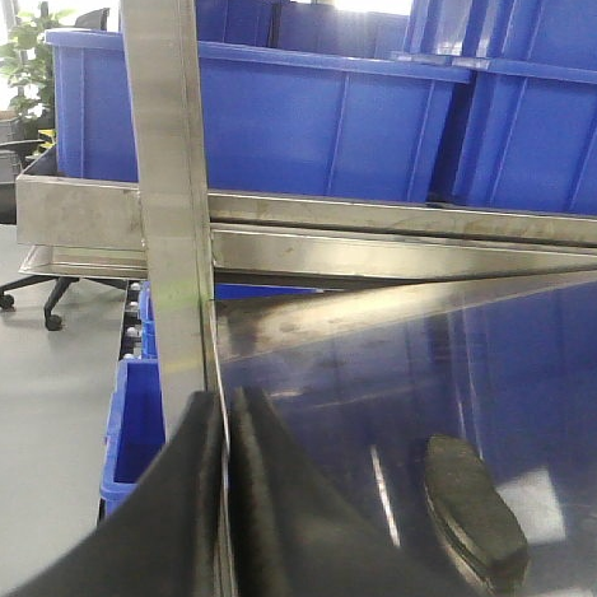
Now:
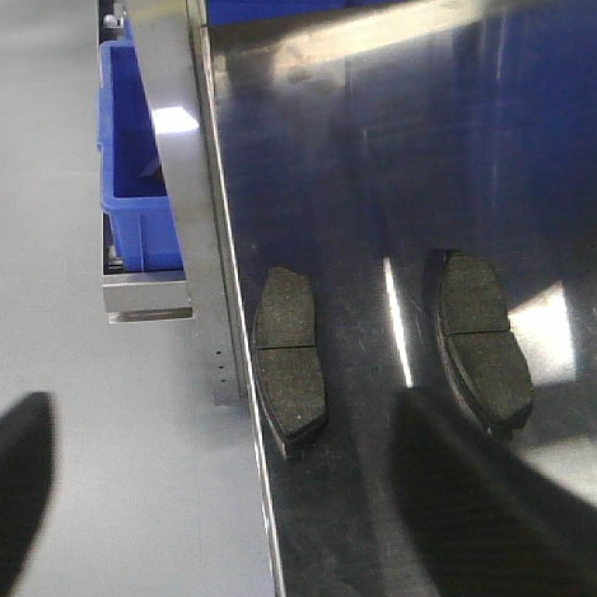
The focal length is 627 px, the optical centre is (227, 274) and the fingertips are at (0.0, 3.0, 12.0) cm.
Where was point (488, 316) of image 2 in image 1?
[470, 479]
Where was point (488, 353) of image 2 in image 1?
[474, 506]
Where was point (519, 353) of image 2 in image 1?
[506, 507]
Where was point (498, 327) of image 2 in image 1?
[481, 487]
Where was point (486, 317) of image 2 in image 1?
[469, 480]
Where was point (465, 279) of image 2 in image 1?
[445, 452]
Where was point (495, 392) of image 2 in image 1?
[486, 539]
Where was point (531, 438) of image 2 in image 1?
[530, 586]
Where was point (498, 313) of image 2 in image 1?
[480, 477]
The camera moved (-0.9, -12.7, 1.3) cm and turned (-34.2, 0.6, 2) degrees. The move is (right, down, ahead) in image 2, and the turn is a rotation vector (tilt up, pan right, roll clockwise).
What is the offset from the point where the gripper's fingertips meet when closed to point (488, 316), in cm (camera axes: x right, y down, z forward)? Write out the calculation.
Same point in image 1: (470, 479)
Lens distortion: small
Without the rotation = (470, 479) rotated by (34.2, -0.6, -2) degrees = (461, 85)
Disparity in y = 85 - 316 = -231 px
Pixels from centre = 85 - 274 = -189 px
Depth = (focal length × move down - pixels from centre × move ahead) / disparity = (627 × (-12.7) - (-189) × 1.3) / (-231) = (-7962.9 - (-245.7)) / (-231) = -7717.2 / (-231) = 33.4 cm
Right of the camera = (x - centre x) × depth / focal length = (488 - 227) × 33.4 / 627 = 13.9 cm
Down from the camera = (y - centre y) × depth / focal length = (316 - 274) × 33.4 / 627 = 2.2 cm
Offset = (right, down, depth) - fingertips = (13.9, 2.2, 33.4) - (0.0, 3.0, 12.0) = (13.9, -0.8, 21.4) cm
Between the fingers? no
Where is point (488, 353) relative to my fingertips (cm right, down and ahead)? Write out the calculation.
Same point in image 1: (474, 506)
Lens distortion: small
Without the rotation = (474, 506) rotated by (34.2, -0.6, -2) degrees = (460, 110)
Disparity in y = 110 - 353 = -243 px
Pixels from centre = 110 - 274 = -164 px
Depth = (focal length × move down - pixels from centre × move ahead) / disparity = (627 × (-12.7) - (-164) × 1.3) / (-243) = (-7962.9 - (-213.2)) / (-243) = -7749.7 / (-243) = 31.9 cm
Right of the camera ≈ 13.1 cm
Down from the camera ≈ 4.0 cm
Offset = (right, down, depth) - fingertips = (13.1, 4.0, 31.9) - (0.0, 3.0, 12.0) = (13.1, 1.0, 19.9) cm
Between the fingers? no
